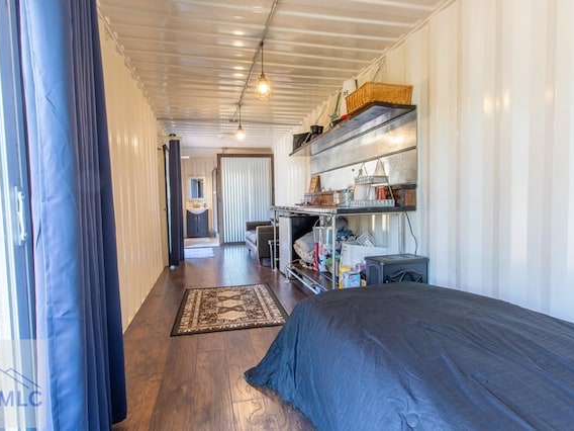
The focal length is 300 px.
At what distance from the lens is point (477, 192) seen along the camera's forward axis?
2.08 m

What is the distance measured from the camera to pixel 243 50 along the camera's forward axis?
9.56 ft

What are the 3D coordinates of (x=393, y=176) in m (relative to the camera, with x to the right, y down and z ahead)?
(1.02, -0.37, 2.93)

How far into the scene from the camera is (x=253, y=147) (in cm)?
814

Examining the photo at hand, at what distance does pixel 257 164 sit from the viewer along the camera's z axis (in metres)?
8.13

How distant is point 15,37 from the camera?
1.04 meters

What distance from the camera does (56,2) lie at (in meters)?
0.99

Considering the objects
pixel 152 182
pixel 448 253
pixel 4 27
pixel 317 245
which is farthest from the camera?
pixel 152 182

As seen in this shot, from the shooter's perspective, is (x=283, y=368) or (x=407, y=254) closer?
(x=283, y=368)

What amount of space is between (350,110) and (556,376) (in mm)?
2432

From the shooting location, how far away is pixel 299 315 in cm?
169

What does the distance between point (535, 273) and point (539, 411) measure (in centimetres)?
122

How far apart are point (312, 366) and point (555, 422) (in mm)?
885

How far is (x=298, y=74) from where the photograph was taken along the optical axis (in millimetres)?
3562

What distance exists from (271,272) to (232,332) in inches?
86.7

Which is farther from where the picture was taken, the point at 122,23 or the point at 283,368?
the point at 122,23

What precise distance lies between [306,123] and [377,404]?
4.96 meters

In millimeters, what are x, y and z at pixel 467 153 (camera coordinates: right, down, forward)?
(1253, -433, 2144)

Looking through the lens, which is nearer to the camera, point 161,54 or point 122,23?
point 122,23

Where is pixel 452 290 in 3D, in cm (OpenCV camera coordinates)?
(96, 44, 178)

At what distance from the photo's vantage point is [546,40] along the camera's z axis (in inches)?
64.7

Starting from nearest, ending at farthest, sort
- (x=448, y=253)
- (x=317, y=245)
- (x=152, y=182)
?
(x=448, y=253) < (x=317, y=245) < (x=152, y=182)

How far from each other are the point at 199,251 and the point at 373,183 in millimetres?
5017
